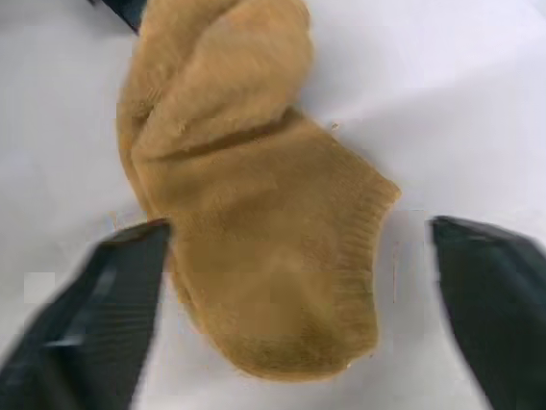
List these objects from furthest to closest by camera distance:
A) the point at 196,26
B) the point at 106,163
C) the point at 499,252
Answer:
the point at 106,163
the point at 196,26
the point at 499,252

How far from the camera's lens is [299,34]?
127 mm

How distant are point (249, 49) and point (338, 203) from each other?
61mm

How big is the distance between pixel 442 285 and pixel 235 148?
0.270ft

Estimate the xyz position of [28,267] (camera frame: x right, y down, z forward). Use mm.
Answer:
(-94, 24, 143)

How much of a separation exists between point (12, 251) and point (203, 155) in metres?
0.09

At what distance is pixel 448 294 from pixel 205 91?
0.294ft

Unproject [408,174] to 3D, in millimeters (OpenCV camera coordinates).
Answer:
(59, -13, 167)

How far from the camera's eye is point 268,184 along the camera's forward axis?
0.455ft

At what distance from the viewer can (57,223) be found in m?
0.15

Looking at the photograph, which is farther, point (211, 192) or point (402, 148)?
point (402, 148)

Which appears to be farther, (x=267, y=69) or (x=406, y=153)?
(x=406, y=153)

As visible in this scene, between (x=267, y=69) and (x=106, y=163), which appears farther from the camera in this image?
(x=106, y=163)

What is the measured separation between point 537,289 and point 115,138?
153 mm

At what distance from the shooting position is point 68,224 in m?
0.15

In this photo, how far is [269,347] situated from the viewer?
114 millimetres

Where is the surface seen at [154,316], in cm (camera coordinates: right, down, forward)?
(-2.6, 2.4, 8.2)

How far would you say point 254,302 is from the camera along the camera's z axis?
120 millimetres

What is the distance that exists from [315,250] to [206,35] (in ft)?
0.26

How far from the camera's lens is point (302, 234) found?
132mm

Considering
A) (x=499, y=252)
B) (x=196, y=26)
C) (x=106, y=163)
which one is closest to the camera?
(x=499, y=252)

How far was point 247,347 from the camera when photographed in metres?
0.12

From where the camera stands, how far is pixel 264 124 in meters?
0.14
